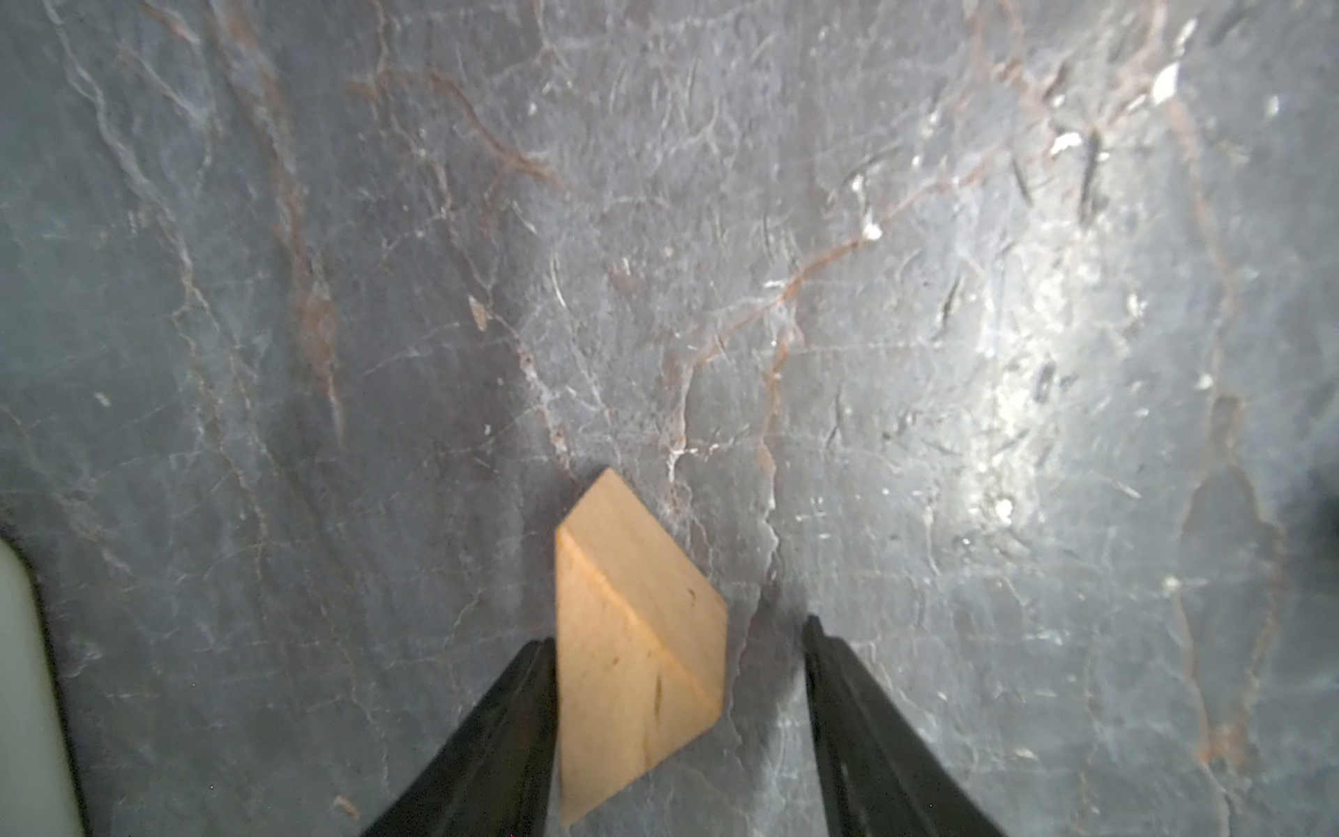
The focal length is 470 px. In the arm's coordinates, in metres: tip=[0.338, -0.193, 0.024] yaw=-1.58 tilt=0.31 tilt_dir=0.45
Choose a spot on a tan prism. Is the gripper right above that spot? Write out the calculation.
Tan prism: at (637, 653)
Going straight down, the gripper lands at: (676, 671)
Gap right in the image: about -0.004 m
Gap up in the image: about 0.016 m
Image right, in the arm's axes = (cos(yaw), sin(yaw)) = (cos(-1.58), sin(-1.58)) = (-0.009, -1.000)
Image up, in the arm's axes = (-sin(yaw), cos(yaw)) = (1.000, -0.009)
Move = gap right * image right + gap up * image up = -0.004 * (-0.009, -1.000) + 0.016 * (1.000, -0.009) = (0.016, 0.004) m
Goal = tip + move = (0.338, -0.193) + (0.016, 0.004) = (0.354, -0.189) m
Length of the move = sqrt(0.016^2 + 0.004^2) = 0.016 m
Lined up (within 0.02 m)? 0.016 < 0.02, so yes
